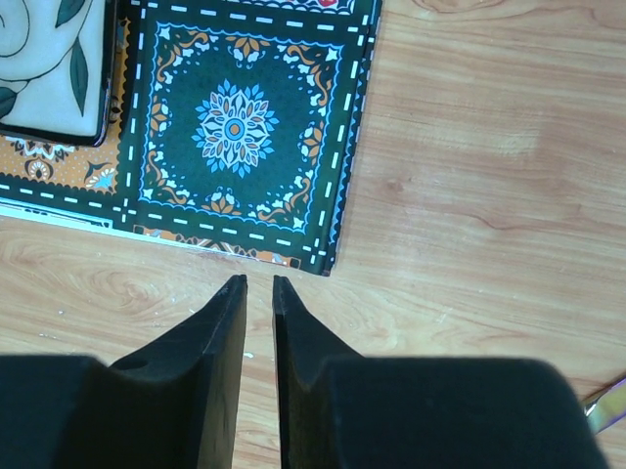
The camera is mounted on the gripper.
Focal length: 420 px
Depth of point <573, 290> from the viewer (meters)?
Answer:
0.248 meters
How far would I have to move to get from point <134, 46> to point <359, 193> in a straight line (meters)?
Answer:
0.151 meters
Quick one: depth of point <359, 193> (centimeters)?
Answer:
24.1 centimeters
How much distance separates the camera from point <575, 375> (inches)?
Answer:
10.2 inches
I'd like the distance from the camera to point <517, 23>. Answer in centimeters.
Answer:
21.6 centimeters
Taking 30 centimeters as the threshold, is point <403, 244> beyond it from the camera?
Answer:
no
